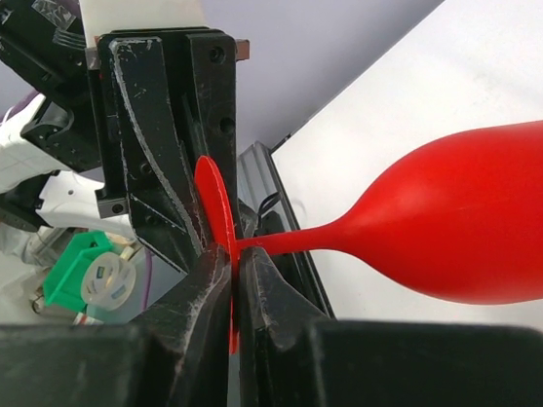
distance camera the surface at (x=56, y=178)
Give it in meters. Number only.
0.490
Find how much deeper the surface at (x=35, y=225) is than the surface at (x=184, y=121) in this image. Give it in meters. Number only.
0.304
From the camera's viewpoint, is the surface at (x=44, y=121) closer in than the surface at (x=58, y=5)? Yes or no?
No.
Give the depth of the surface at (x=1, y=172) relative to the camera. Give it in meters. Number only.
0.423
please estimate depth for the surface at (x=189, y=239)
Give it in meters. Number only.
0.189
